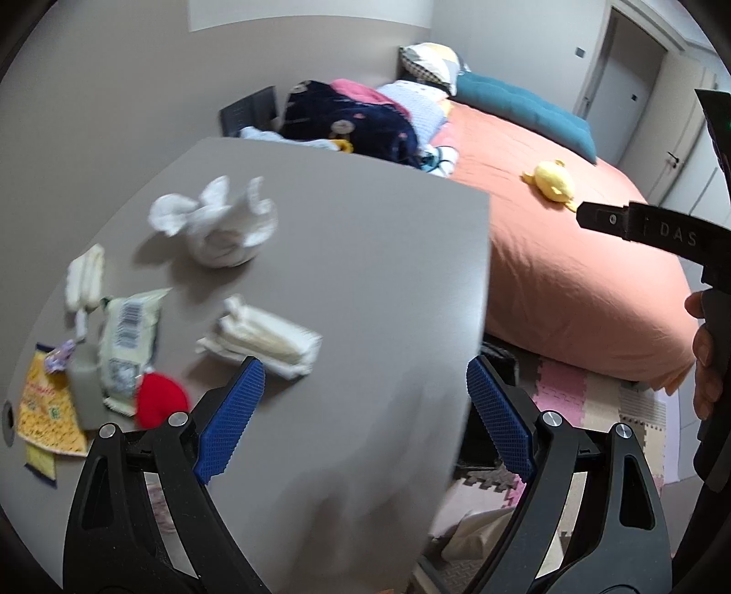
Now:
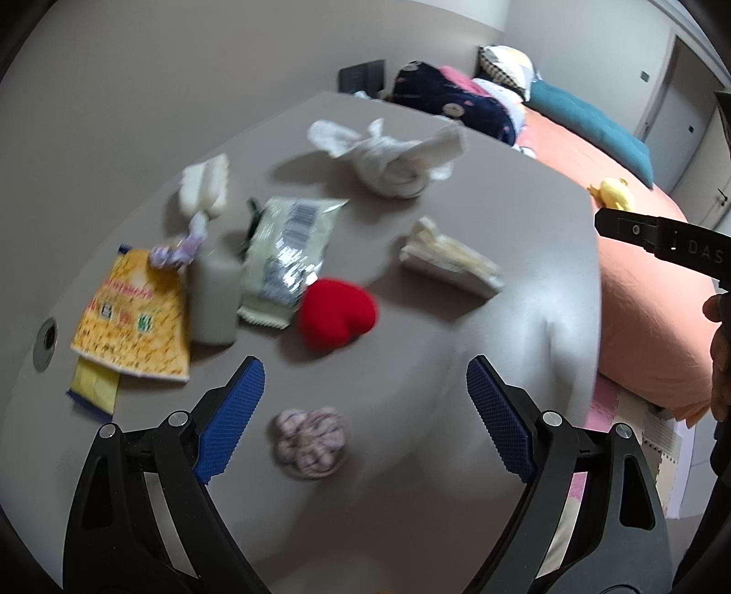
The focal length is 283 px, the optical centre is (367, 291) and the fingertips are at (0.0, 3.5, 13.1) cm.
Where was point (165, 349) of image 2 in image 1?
[70, 433]
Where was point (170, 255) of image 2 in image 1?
[53, 363]
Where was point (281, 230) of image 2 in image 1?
[116, 333]
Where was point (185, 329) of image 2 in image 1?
[78, 417]
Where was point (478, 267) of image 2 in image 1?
[269, 351]
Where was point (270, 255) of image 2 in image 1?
[112, 356]
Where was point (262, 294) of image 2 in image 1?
[114, 388]
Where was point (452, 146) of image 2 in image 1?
[247, 213]
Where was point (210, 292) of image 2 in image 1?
[79, 391]
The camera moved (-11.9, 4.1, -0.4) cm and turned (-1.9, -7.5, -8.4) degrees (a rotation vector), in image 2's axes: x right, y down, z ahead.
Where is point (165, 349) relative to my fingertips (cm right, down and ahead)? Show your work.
Same point in image 1: (70, 433)
Lens distortion: too large to triangulate
Estimated depth ≈ 14.8 cm
Right of the camera ≈ -13.3 cm
Down from the camera ≈ 3.8 cm
From the fingertips = (right, down, depth) - fingertips = (-13.3, 3.8, 14.8) - (0.0, 3.5, 13.1) = (-13.3, 0.3, 1.7) cm
Between the fingers? no
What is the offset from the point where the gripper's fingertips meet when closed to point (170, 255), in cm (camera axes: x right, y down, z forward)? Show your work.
Same point in image 1: (53, 363)
Lens distortion: too large to triangulate
Estimated depth ≈ 14.5 cm
Right of the camera ≈ -12.3 cm
Down from the camera ≈ -2.3 cm
From the fingertips = (right, down, depth) - fingertips = (-12.3, -2.3, 14.5) - (0.0, 3.5, 13.1) = (-12.3, -5.8, 1.4) cm
Between the fingers? no
